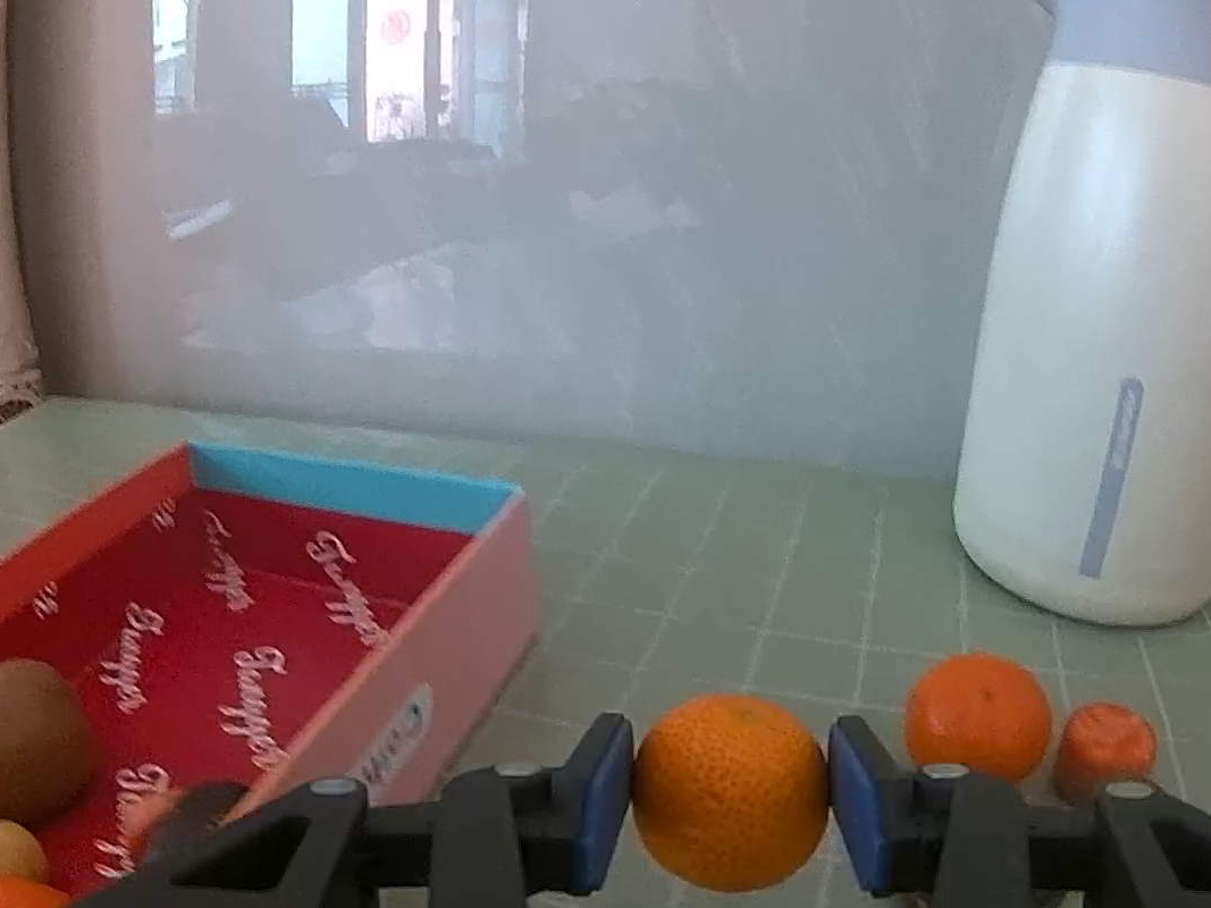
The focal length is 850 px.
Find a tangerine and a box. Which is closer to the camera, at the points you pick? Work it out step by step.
Tangerine: pixel (729, 781), depth: about 11.6 cm
Box: pixel (275, 622), depth: about 28.9 cm
Depths: 11.6 < 28.9
Answer: tangerine
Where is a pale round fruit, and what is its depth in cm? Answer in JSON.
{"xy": [35, 739], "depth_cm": 17.4}
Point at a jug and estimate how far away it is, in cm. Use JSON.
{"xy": [1138, 299], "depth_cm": 25.7}
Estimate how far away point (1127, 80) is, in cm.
23.6
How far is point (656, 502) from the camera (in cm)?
39.4
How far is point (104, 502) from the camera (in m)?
0.255
